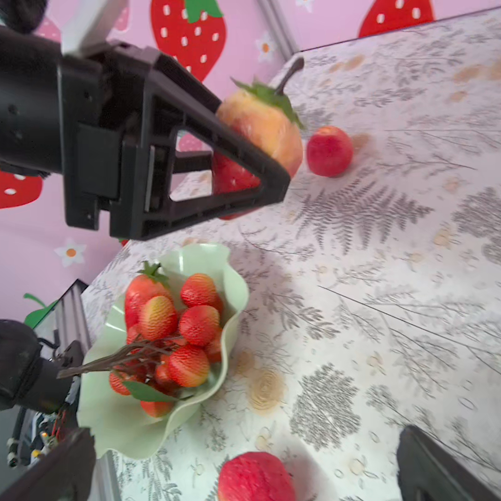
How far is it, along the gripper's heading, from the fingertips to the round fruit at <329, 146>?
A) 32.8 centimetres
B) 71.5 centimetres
A)

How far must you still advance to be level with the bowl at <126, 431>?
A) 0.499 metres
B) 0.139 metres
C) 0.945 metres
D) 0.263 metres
B)

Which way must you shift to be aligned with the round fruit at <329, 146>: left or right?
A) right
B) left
A)

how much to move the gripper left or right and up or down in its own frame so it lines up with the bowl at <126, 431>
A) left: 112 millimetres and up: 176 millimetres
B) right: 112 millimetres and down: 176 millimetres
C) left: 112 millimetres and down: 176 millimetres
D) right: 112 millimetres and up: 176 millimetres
C)

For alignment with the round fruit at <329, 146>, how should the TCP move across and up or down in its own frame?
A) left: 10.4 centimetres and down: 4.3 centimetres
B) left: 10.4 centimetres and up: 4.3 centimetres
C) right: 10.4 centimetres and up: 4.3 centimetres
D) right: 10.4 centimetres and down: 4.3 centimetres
C)

